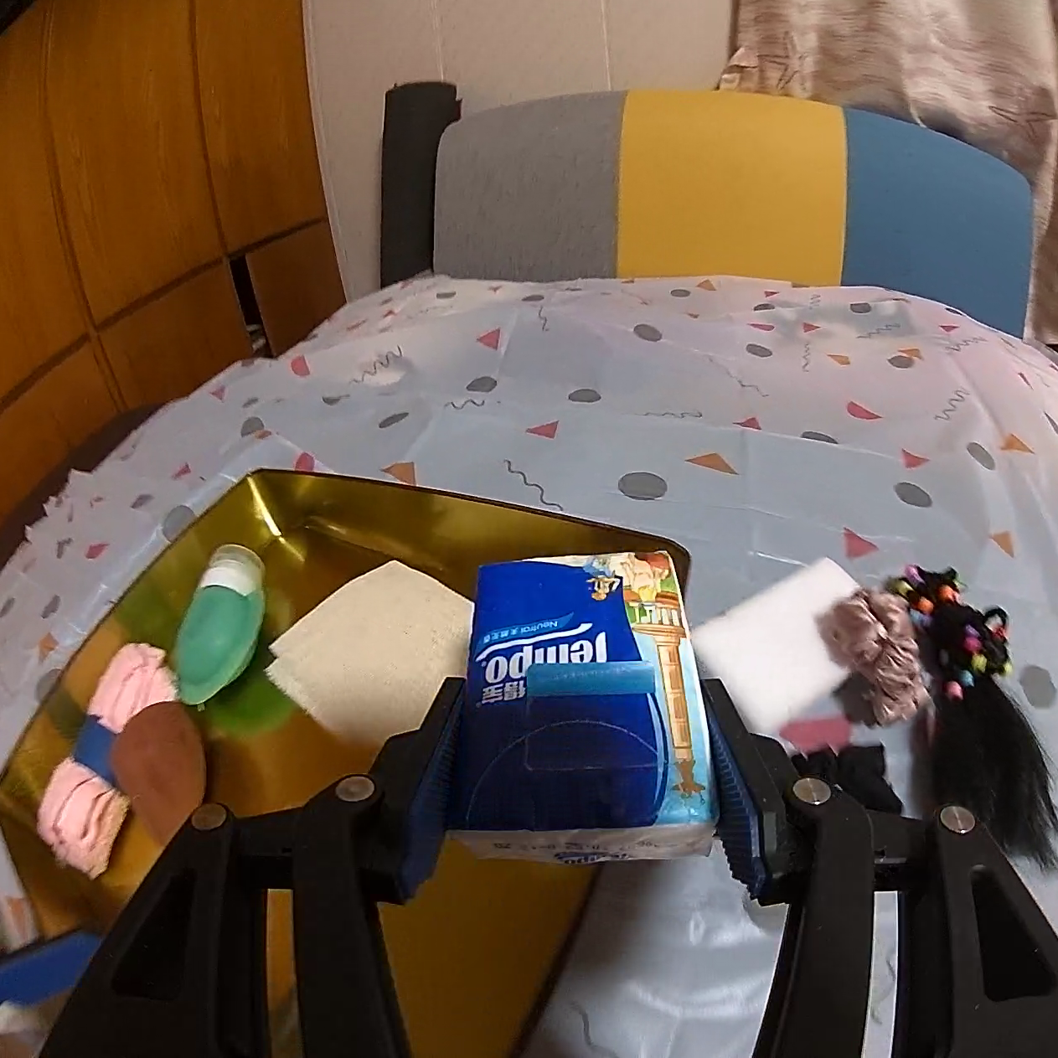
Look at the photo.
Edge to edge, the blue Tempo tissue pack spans 5.0 centimetres.
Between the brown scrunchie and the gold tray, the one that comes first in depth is the gold tray.
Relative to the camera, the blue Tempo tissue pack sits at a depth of 9.4 centimetres.
